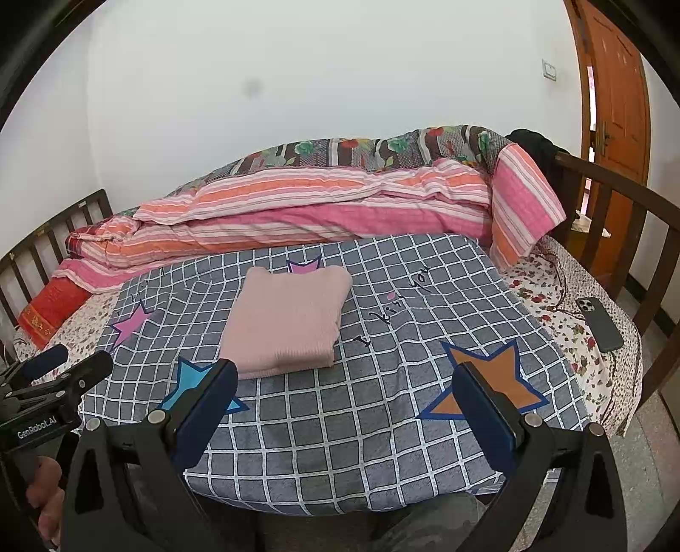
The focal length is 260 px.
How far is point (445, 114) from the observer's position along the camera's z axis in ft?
2.330

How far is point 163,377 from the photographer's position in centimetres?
35.1

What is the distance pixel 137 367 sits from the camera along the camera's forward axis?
36.4 cm

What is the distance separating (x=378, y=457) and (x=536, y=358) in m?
0.276

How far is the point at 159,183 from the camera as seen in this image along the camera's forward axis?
87.1 cm

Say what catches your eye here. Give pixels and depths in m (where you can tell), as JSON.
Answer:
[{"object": "dark phone", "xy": [599, 322]}, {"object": "floral sheet", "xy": [565, 297], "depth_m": 0.401}]

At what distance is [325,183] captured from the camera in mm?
637

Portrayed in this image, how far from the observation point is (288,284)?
1.635ft

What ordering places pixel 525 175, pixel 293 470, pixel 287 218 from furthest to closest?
pixel 287 218 → pixel 525 175 → pixel 293 470

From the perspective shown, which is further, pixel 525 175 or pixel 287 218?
pixel 287 218

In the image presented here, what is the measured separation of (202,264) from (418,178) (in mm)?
611

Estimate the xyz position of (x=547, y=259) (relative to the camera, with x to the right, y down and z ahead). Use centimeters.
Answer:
(52.7, -7.7, 53.2)

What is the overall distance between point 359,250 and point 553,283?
462mm

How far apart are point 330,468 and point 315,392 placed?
0.106 metres

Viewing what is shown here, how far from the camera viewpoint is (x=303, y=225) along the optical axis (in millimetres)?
635

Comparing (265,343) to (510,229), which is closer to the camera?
(265,343)

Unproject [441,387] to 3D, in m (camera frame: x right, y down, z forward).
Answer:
(0.126, 0.130, 0.312)

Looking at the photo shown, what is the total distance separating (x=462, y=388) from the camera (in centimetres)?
9.7
